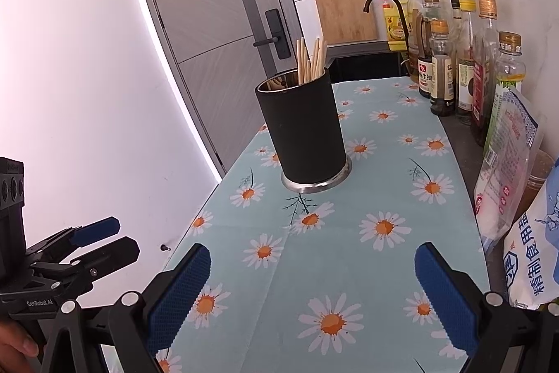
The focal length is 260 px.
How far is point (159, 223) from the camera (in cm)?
140.2
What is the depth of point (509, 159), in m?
0.190
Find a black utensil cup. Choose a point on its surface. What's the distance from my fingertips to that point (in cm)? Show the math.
Where the fingertips would meet: at (313, 246), depth ~ 12.9 cm
Black utensil cup: at (301, 115), depth ~ 32.1 cm
Ahead = object depth - fingertip depth = 32.1 - 12.9 = 19.2 cm
Right of the fingertips ~ -1.4 cm
Down from the fingertips ~ -11.5 cm
Distance = sqrt(ahead**2 + right**2 + down**2) = sqrt(19.2**2 + (-1.4)**2 + (-11.5)**2) = 22.4 cm
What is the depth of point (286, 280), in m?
0.273
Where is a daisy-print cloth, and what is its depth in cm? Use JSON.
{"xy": [312, 326], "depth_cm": 22.2}
